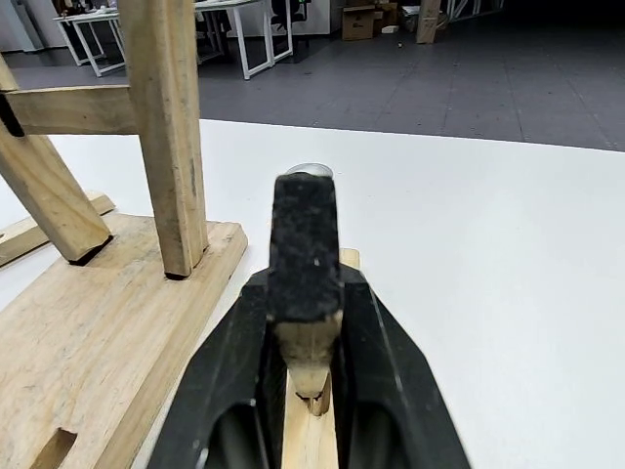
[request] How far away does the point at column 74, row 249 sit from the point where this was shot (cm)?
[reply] 22.3 cm
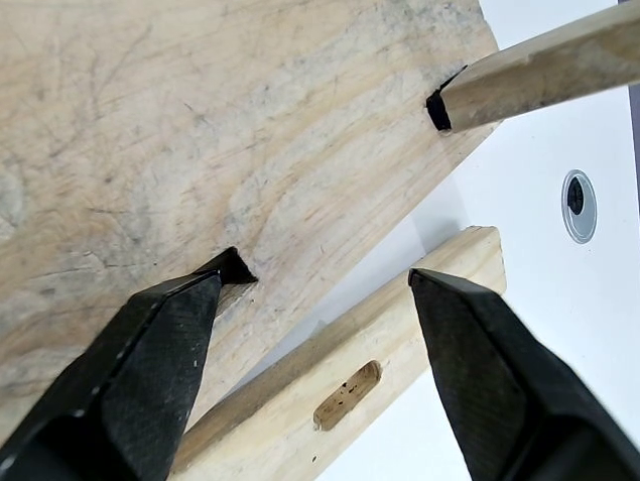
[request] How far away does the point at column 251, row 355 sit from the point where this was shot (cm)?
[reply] 10.3 cm
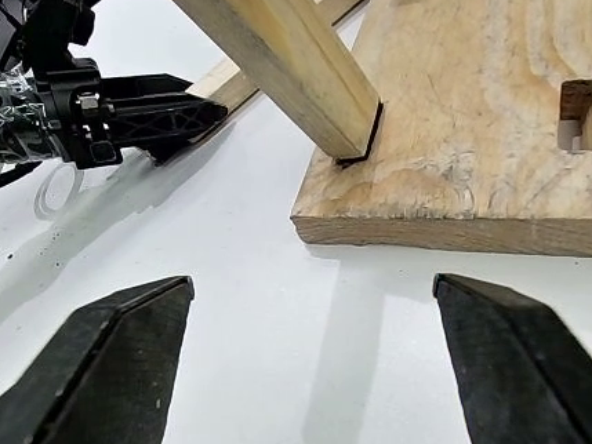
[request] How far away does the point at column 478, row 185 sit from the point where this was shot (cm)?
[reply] 15.8 cm
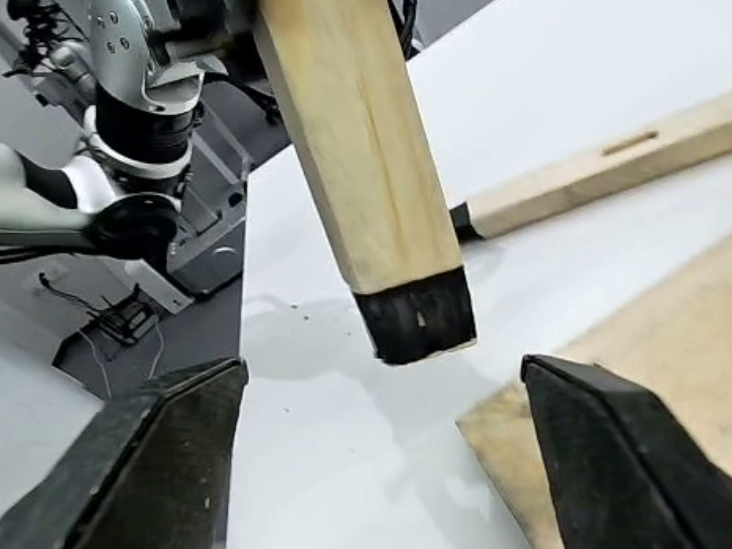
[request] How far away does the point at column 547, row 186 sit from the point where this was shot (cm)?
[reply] 32.3 cm
